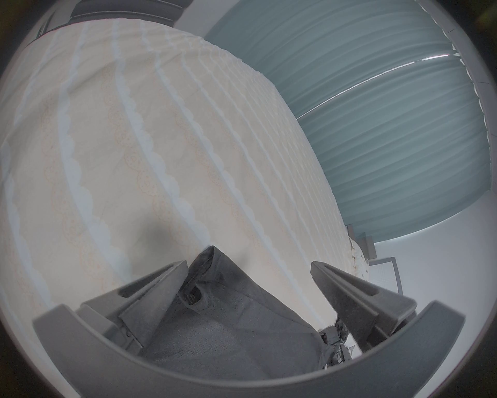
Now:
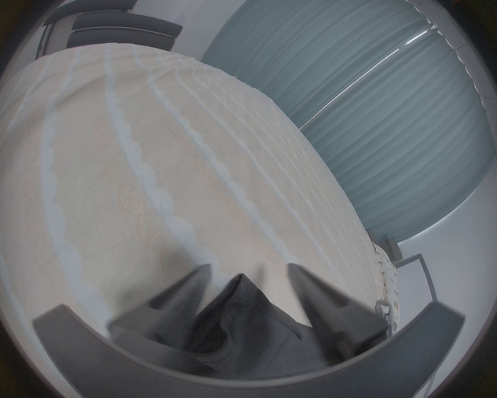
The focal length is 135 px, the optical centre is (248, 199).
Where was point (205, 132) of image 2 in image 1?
[206, 124]
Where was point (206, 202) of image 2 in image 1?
[203, 188]
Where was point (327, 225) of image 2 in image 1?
[304, 215]
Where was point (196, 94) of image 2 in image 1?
[200, 82]
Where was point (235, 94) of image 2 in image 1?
[237, 81]
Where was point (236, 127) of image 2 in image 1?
[233, 118]
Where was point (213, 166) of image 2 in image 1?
[210, 158]
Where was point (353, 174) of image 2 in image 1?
[342, 171]
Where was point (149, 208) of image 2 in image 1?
[161, 191]
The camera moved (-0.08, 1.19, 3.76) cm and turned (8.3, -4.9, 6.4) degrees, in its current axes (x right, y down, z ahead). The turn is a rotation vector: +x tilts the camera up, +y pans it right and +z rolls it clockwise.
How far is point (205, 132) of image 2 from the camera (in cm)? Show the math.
Match in image 1: (206, 124)
Lens distortion: too large to triangulate
Estimated depth ~ 17.0 cm
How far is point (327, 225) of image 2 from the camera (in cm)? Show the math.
Match in image 1: (304, 215)
Lens distortion: too large to triangulate
Estimated depth ~ 29.8 cm
